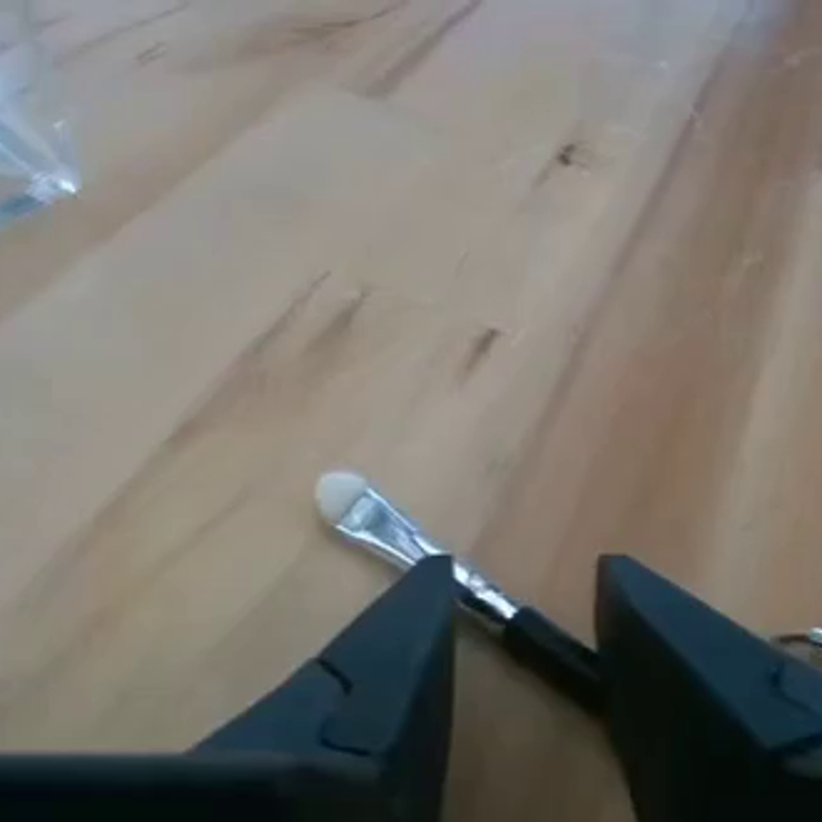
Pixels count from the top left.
### To center the silvery ferrule located at x=484, y=594 on the gripper's axis, what sideways and vertical motion is required? Reply in plain English.
That's 0.6 cm left and 0.1 cm up.

